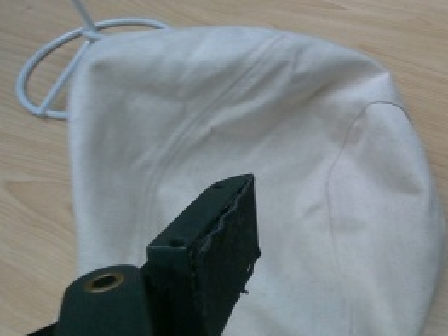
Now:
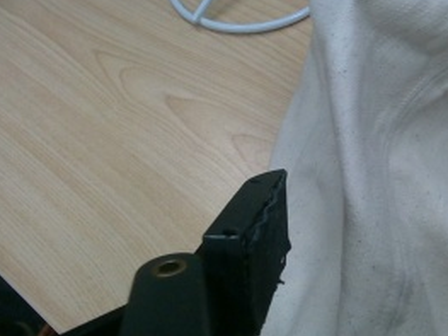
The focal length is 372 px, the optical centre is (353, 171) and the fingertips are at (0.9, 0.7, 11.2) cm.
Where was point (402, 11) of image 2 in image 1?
[140, 71]
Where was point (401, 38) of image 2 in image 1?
[151, 92]
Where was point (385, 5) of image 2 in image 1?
[124, 69]
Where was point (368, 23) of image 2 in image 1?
[113, 84]
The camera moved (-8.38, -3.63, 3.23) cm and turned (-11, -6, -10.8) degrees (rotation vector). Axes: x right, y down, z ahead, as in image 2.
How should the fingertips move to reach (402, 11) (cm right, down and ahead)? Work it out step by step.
Match in image 1: (140, 71)
Lens distortion: small
Without the rotation = (140, 71) rotated by (11, 6, 10.8) degrees = (203, -40)
Disparity in x = 203 − 402 = -199 px
Pixels from centre = 203 − 353 = -150 px
Depth = (focal length × move right − pixels from centre × move ahead) / disparity = (372 × (-8.38) − (-150) × 3.23) / (-199) = (-3117.36 − (-484.5)) / (-199) = -2632.86 / (-199) = 13.2 cm
Right of the camera = (x − centre x) × depth / focal length = (402 − 353) × 13.2 / 372 = 1.7 cm
Down from the camera = (y − centre y) × depth / focal length = (11 − 171) × 13.2 / 372 = -5.7 cm
Offset = (right, down, depth) − fingertips = (1.7, -5.7, 13.2) − (0.9, 0.7, 11.2) = (0.8, -6.4, 2.0) cm
Between the fingers? no
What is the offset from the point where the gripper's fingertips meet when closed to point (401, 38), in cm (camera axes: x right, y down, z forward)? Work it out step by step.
Match in image 1: (151, 92)
Lens distortion: small
Without the rotation = (151, 92) rotated by (11, 6, 10.8) degrees = (212, -15)
Disparity in x = 212 − 401 = -189 px
Pixels from centre = 212 − 353 = -141 px
Depth = (focal length × move right − pixels from centre × move ahead) / disparity = (372 × (-8.38) − (-141) × 3.23) / (-189) = (-3117.36 − (-455.43)) / (-189) = -2661.93 / (-189) = 14.1 cm
Right of the camera = (x − centre x) × depth / focal length = (401 − 353) × 14.1 / 372 = 1.8 cm
Down from the camera = (y − centre y) × depth / focal length = (38 − 171) × 14.1 / 372 = -5.0 cm
Offset = (right, down, depth) − fingertips = (1.8, -5.0, 14.1) − (0.9, 0.7, 11.2) = (0.9, -5.7, 2.9) cm
Between the fingers? no
